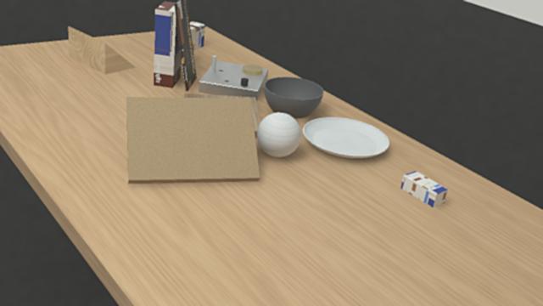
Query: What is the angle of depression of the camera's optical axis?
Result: 27°
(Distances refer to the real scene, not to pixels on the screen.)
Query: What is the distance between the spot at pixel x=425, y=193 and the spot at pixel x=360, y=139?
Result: 0.189m
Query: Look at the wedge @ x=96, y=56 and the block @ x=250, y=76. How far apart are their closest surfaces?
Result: 0.144m
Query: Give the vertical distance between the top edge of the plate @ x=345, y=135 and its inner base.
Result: 0.012m
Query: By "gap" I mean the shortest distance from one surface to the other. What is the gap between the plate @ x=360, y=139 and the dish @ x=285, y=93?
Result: 0.025m
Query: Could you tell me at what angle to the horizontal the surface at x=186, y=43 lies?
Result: 80°
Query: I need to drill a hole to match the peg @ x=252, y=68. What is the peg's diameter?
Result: 0.040m
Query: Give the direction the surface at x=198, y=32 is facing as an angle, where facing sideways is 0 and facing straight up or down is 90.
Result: 1°
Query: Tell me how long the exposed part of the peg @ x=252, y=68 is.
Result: 0.008m
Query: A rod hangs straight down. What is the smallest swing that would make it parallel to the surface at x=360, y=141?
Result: 90°
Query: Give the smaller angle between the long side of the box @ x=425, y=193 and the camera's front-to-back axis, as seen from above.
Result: 42°
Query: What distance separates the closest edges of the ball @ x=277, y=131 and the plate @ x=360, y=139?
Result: 0.026m
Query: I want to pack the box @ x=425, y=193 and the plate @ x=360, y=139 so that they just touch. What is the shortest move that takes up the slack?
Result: 0.073m
